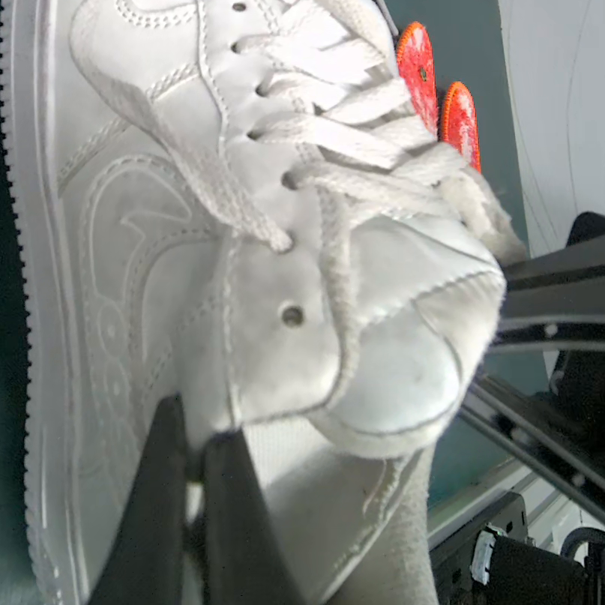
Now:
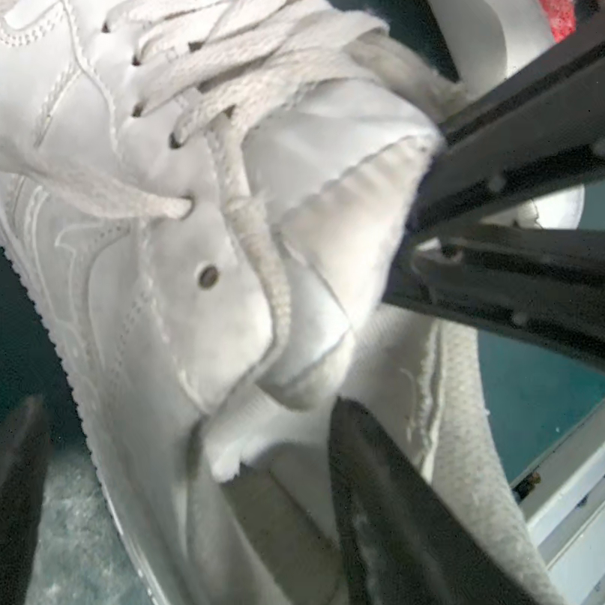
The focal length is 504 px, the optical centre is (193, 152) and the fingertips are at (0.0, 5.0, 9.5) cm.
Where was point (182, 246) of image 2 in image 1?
[272, 276]
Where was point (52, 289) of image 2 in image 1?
[101, 264]
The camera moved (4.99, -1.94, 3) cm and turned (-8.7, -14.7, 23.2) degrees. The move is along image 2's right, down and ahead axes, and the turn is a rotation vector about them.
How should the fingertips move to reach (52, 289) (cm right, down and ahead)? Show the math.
In image 1: (101, 264)
Lens distortion: small
Without the rotation = (101, 264) rotated by (8.7, 14.7, -23.2) degrees = (264, 188)
Shift in x = 264 − 52 = 212 px
Pixels from centre = 264 − 193 = 71 px
Depth = (focal length × move right − pixels from centre × move ahead) ÷ shift = (504 × 4.99 − 71 × 3) ÷ 212 = (2514.96 − 213) ÷ 212 = 2301.96 ÷ 212 = 10.9 cm
Right of the camera = (x − centre x) × depth ÷ focal length = (52 − 193) × 10.9 ÷ 504 = -3.0 cm
Down from the camera = (y − centre y) × depth ÷ focal length = (289 − 152) × 10.9 ÷ 504 = 3.0 cm
From the fingertips = (right, down, depth) − fingertips = (-3.0, 3.0, 10.9) − (0.0, 5.0, 9.5) = (-3.0, -2.0, 1.4) cm
If I closed now, would that point be between the fingertips? no
